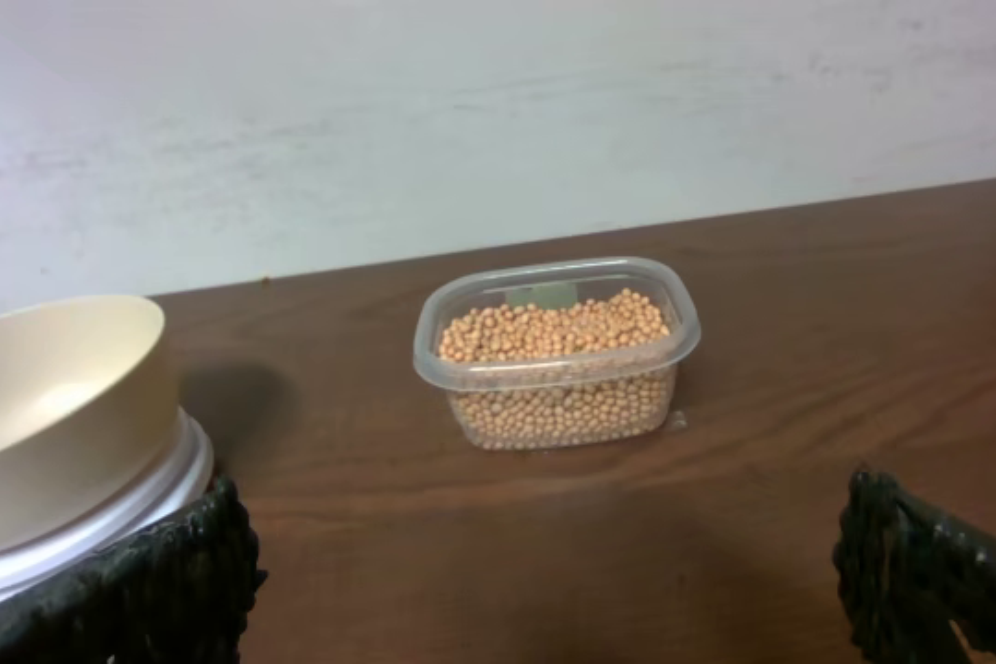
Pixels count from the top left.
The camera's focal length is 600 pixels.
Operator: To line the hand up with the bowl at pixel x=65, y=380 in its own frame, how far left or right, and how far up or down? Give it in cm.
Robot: 30cm to the left, 11cm down
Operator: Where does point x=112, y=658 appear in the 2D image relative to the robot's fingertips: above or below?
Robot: below
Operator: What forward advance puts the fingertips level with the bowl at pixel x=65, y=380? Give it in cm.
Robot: 25cm
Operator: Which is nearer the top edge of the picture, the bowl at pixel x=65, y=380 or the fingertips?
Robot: the bowl at pixel x=65, y=380
